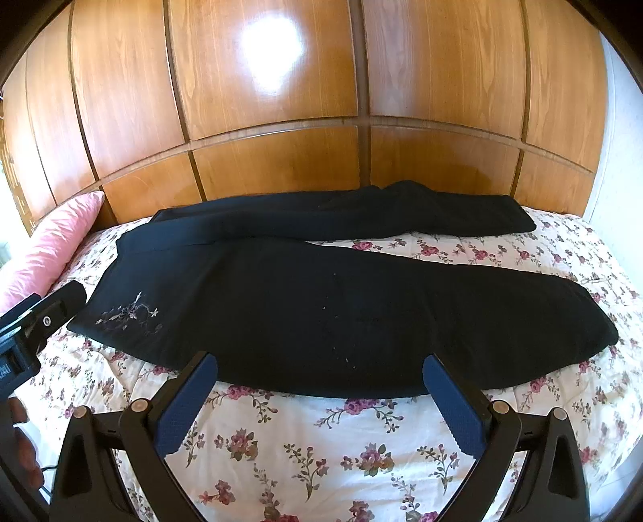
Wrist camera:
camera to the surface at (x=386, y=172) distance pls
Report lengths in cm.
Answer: 47.0
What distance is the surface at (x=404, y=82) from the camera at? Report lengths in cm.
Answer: 33.4
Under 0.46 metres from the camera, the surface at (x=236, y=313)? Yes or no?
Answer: yes
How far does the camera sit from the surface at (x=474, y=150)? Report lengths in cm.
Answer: 40.2
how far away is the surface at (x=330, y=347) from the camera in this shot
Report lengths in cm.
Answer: 22.7
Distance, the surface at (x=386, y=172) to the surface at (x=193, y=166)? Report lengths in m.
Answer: 0.437
